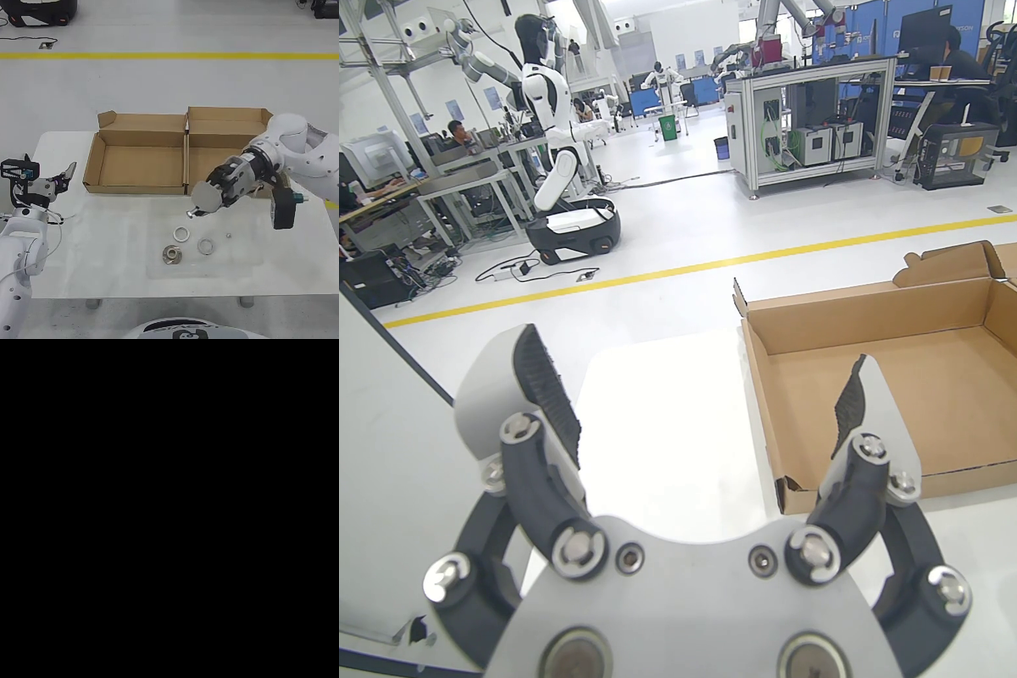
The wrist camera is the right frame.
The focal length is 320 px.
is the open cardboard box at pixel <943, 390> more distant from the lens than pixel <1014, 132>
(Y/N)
N
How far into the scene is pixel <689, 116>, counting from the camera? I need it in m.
6.022
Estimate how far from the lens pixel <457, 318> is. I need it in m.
2.267
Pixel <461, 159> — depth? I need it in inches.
125.5
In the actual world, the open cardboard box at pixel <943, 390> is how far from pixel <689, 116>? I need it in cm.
721.1
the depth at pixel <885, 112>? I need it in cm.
245.5
